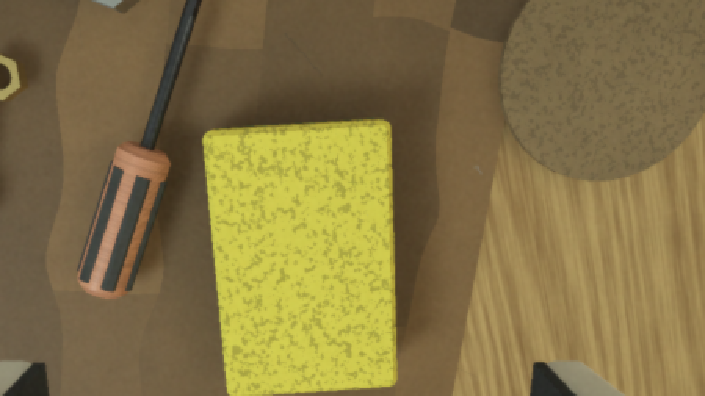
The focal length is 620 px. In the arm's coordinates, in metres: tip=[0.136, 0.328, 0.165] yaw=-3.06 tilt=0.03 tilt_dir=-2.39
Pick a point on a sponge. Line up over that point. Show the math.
Sponge: pixel (304, 255)
Going straight down, the gripper lands at: (282, 250)
Error right in the image ≈ 0.009 m
Error up in the image ≈ -0.003 m
Image right, in the arm's axes = (cos(yaw), sin(yaw)) = (cos(-3.06), sin(-3.06)) = (-0.997, -0.082)
Image up, in the arm's axes = (-sin(yaw), cos(yaw)) = (0.082, -0.997)
Move = error right * image right + error up * image up = 0.009 * (-0.997, -0.082) + (-0.003) * (0.082, -0.997) = (-0.009, 0.002) m
New position = tip + move = (0.136, 0.328) + (-0.009, 0.002) = (0.127, 0.330) m
Length of the move = sqrt((-0.009)^2 + 0.002^2) = 0.009 m
Lined up to begin with (within 0.02 m)? 0.009 < 0.02, so yes
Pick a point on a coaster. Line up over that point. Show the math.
Coaster: pixel (608, 66)
Going straight down, the gripper lands at: (282, 250)
Error right in the image ≈ 0.134 m
Error up in the image ≈ 0.070 m
Image right, in the arm's axes = (cos(yaw), sin(yaw)) = (cos(-3.06), sin(-3.06)) = (-0.997, -0.082)
Image up, in the arm's axes = (-sin(yaw), cos(yaw)) = (0.082, -0.997)
Move = error right * image right + error up * image up = 0.134 * (-0.997, -0.082) + 0.070 * (0.082, -0.997) = (-0.128, -0.081) m
New position = tip + move = (0.136, 0.328) + (-0.128, -0.081) = (0.008, 0.247) m
Length of the move = sqrt((-0.128)^2 + (-0.081)^2) = 0.151 m
Lined up to begin with (within 0.02 m)? 0.151 >= 0.02, so no
